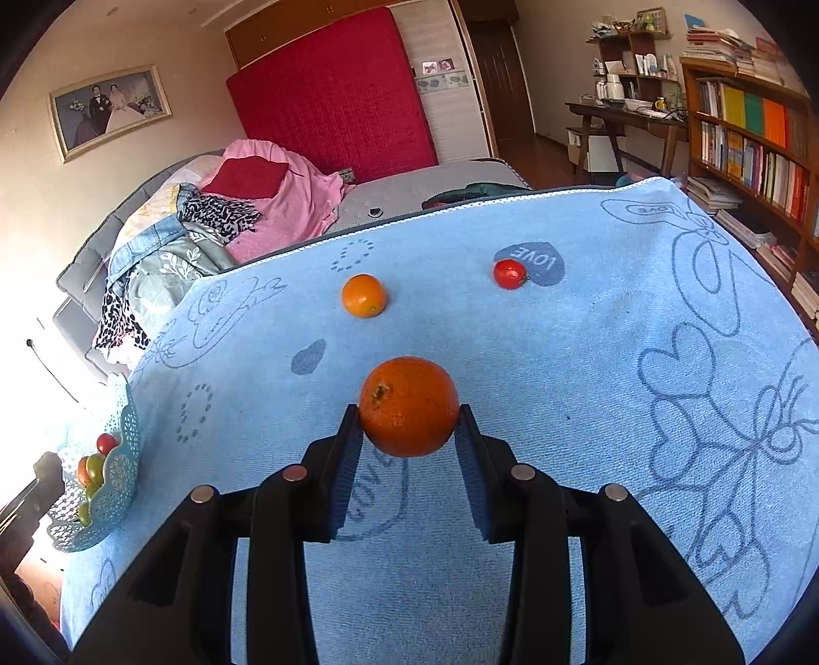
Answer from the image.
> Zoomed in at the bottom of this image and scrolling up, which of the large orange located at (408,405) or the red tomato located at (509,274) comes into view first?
the large orange
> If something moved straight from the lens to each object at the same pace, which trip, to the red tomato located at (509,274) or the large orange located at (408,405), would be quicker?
the large orange
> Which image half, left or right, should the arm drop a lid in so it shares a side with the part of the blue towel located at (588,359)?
right
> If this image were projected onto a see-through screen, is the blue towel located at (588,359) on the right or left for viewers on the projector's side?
right
